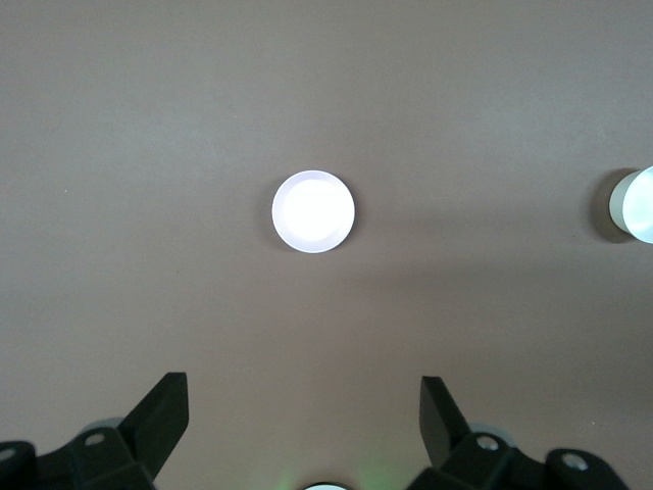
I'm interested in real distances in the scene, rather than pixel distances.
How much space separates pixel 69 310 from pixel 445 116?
0.66 metres

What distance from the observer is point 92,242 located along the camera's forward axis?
0.61 metres

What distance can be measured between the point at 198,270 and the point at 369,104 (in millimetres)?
365

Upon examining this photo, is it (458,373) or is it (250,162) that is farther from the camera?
(458,373)

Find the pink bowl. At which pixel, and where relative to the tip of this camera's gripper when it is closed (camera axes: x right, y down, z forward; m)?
(313,212), offset (-0.014, -0.118, 0.439)

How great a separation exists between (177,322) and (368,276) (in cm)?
31.7

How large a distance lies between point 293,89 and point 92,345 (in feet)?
1.70

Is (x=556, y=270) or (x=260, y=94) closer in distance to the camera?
(x=260, y=94)

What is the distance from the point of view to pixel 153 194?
0.60m

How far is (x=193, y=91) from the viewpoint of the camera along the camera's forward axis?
0.57 meters

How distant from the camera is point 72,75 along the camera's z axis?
567 mm

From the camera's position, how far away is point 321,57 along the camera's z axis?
0.57 m

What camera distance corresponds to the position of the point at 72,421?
0.66m

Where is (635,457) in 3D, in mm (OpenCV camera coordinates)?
(538, 367, 693)

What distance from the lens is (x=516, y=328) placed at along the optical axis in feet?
2.13

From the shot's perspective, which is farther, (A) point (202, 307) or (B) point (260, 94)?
(A) point (202, 307)

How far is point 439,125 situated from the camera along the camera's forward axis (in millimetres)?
591

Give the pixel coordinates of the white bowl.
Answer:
(634,204)

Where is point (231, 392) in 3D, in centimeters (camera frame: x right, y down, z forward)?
(-16.5, 23.9, 65.9)
